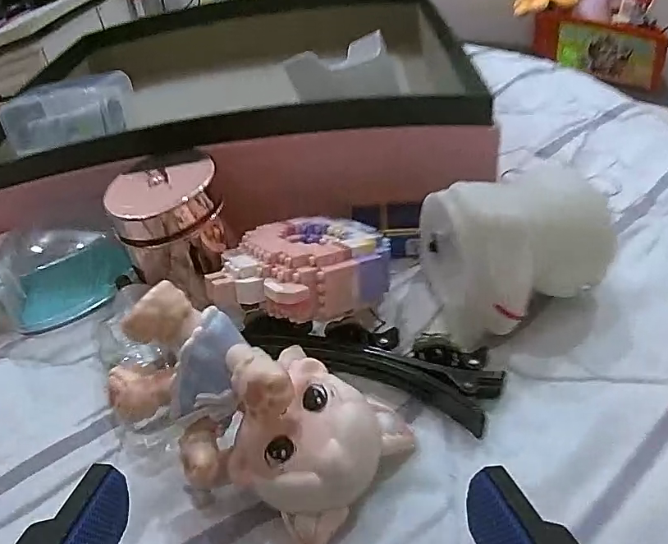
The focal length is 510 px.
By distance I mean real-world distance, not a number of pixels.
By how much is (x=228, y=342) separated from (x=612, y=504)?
0.380ft

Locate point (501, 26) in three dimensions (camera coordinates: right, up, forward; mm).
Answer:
(462, 678, 1218)

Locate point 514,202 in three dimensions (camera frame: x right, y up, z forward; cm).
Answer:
(5.6, 2.2, 15.0)

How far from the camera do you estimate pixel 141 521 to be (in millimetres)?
128

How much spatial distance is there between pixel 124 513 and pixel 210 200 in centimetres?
10.9

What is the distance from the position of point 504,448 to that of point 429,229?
7.5 cm

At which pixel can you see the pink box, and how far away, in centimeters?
(239,163), 19.8 centimeters

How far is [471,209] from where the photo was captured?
0.475 ft

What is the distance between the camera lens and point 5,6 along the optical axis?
4.006 ft

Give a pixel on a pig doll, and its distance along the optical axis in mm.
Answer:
(273,416), 115 mm

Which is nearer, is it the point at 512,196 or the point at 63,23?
the point at 512,196

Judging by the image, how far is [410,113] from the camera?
0.184m

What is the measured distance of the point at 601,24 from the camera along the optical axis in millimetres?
957

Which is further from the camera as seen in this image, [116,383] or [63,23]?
[63,23]

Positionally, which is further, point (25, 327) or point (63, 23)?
point (63, 23)

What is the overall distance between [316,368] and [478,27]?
137.6 cm

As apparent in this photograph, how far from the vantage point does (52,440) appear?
0.151 m

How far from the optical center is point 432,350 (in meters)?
0.156

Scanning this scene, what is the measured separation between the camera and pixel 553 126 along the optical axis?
0.882 ft
